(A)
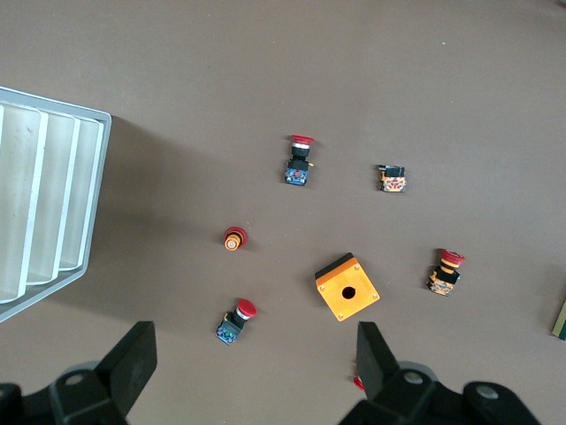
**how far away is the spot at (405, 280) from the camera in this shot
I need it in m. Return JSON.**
{"answer_m": 0.612}

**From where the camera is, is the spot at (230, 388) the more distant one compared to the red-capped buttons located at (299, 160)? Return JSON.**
{"answer": true}

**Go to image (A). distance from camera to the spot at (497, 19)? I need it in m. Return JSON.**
{"answer_m": 0.535}

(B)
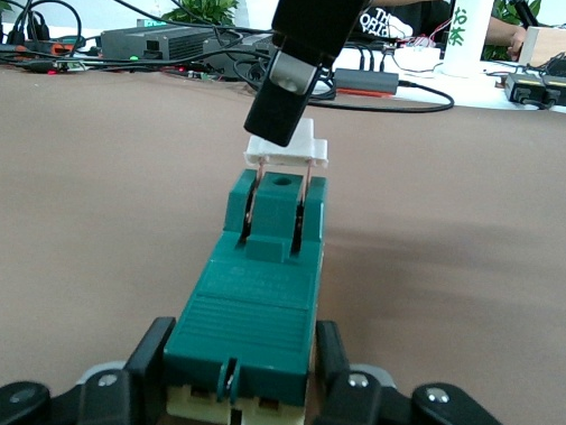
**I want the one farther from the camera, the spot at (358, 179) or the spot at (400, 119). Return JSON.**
{"answer": "spot at (400, 119)"}

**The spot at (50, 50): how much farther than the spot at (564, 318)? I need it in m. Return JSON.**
{"answer_m": 0.522}

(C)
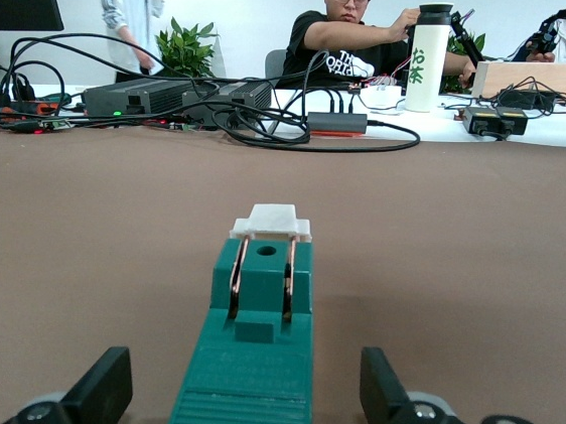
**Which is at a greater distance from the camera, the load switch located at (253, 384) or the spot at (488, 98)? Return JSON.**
{"answer": "spot at (488, 98)"}

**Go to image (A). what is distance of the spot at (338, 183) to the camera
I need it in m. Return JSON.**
{"answer_m": 0.582}

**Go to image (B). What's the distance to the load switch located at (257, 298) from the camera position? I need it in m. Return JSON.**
{"answer_m": 0.153}

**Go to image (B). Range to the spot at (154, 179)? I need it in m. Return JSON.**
{"answer_m": 0.313}

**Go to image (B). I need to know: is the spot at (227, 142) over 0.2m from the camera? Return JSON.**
{"answer": true}

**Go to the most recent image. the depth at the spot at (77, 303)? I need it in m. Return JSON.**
{"answer_m": 0.214}

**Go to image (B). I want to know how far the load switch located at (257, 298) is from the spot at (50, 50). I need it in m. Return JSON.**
{"answer_m": 0.753}

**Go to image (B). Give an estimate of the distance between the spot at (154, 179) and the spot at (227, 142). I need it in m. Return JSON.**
{"answer_m": 0.102}

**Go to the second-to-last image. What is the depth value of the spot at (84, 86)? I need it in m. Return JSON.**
{"answer_m": 0.557}

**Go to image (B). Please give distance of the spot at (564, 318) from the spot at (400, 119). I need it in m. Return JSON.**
{"answer_m": 0.339}

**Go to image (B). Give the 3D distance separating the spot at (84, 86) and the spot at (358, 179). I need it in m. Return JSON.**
{"answer_m": 0.411}

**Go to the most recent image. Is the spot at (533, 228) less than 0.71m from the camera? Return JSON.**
{"answer": true}

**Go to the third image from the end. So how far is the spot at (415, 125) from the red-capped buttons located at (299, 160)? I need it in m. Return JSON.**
{"answer_m": 0.201}

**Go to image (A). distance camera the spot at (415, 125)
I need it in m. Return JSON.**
{"answer_m": 0.565}

